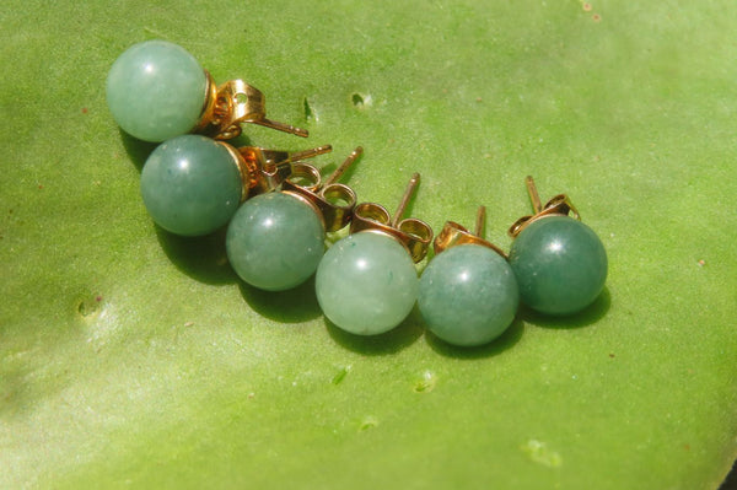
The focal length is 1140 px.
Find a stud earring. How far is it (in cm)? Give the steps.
Position in the image: (181, 97)
Edge pixels: (107, 77), (306, 132)
Apparent size = √((306 - 107)² + (132 - 77)²) = 206 px
True size ≈ 1.4 cm
Distance from the camera = focal length × true size / apparent size = 1140 × 1.4 / 206 = 7.7 cm
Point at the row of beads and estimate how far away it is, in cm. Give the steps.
Position in the image: (328, 206)
Edge pixels: (111, 111), (579, 310)
Apparent size = √((579 - 111)² + (310 - 111)²) = 509 px
True size ≈ 3.3 cm
Distance from the camera = focal length × true size / apparent size = 1140 × 3.3 / 509 = 7.4 cm
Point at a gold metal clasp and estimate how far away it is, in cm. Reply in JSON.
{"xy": [236, 111], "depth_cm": 7.6}
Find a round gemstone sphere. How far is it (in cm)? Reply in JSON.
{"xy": [366, 284], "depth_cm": 7.2}
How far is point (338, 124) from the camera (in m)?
0.081
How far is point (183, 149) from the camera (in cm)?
7.3
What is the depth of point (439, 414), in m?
0.070
